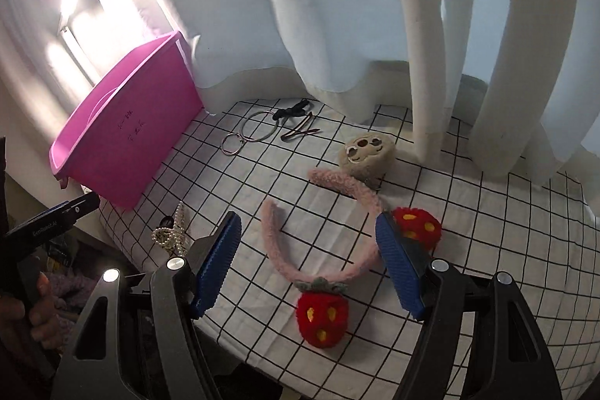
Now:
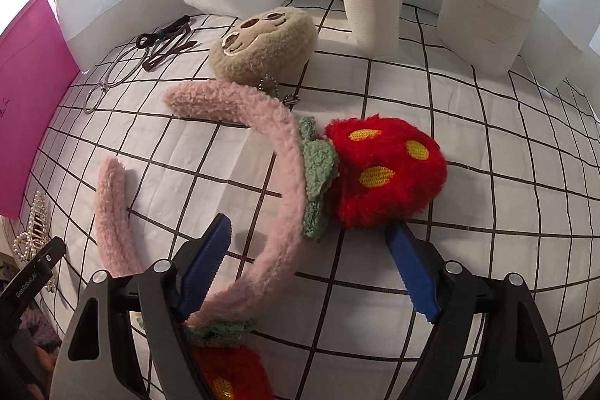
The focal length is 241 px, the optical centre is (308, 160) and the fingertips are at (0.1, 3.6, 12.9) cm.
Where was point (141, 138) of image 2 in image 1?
[286, 189]
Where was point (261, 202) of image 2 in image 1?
[358, 237]
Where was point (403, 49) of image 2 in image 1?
[442, 160]
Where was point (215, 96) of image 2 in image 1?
[343, 183]
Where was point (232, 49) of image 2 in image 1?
[353, 159]
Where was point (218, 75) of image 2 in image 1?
[343, 169]
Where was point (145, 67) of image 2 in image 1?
[281, 137]
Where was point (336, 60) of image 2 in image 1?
[403, 166]
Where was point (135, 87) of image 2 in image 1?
[274, 151]
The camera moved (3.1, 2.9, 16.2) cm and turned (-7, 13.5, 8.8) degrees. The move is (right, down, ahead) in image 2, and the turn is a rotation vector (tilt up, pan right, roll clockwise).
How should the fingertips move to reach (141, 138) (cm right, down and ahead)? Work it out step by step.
Same point in image 1: (286, 189)
Lens distortion: too large to triangulate
Depth by eye ≈ 15.8 cm
Right of the camera ≈ -13.3 cm
Down from the camera ≈ -1.7 cm
Offset = (right, down, depth) - fingertips = (-13.3, -1.7, 15.8) - (0.1, 3.6, 12.9) = (-13.4, -5.3, 2.9) cm
Between the fingers? no
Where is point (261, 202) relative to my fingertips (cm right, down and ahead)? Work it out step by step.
Same point in image 1: (358, 237)
Lens distortion: too large to triangulate
Depth by eye ≈ 12.9 cm
Right of the camera = (x - centre x) × depth / focal length = (261 - 308) × 12.9 / 241 = -2.5 cm
Down from the camera = (y - centre y) × depth / focal length = (202 - 160) × 12.9 / 241 = 2.2 cm
Offset = (right, down, depth) - fingertips = (-2.5, 2.2, 12.9) - (0.1, 3.6, 12.9) = (-2.6, -1.4, 0.0) cm
Between the fingers? maybe
